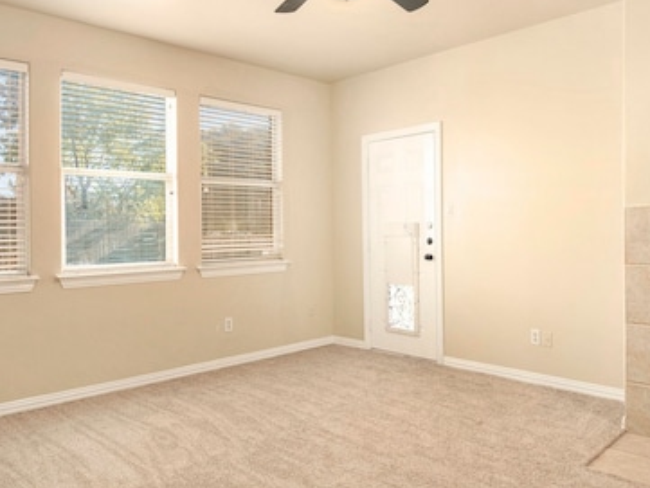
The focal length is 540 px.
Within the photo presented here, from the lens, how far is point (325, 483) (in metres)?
2.72

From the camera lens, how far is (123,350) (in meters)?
4.50

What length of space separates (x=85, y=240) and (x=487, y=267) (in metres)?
3.22

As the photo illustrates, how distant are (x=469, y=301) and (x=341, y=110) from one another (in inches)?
98.7

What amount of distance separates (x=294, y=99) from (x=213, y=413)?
10.6 feet

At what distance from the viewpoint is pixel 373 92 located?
214 inches

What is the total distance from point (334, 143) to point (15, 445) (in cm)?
388

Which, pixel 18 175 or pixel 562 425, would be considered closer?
pixel 562 425

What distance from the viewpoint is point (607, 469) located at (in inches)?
107

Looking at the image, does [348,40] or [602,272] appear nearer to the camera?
[602,272]

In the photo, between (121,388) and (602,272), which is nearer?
(602,272)

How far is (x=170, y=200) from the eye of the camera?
4.78 meters

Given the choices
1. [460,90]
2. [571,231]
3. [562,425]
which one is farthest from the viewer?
[460,90]

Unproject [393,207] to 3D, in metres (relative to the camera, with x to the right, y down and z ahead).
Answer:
(0.69, -0.36, 5.29)

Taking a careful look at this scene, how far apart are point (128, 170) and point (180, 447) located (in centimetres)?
231

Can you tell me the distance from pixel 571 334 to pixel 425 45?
2682mm

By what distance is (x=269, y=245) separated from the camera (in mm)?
5512

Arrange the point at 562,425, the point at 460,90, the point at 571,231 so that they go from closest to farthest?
1. the point at 562,425
2. the point at 571,231
3. the point at 460,90

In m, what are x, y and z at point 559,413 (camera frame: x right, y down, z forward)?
(1.55, 1.11, 3.51)

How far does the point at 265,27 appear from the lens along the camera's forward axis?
13.8ft

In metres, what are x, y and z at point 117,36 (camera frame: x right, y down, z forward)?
(-1.64, -1.66, 4.40)

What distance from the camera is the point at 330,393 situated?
4.13 metres

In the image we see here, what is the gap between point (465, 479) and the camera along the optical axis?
2676 mm
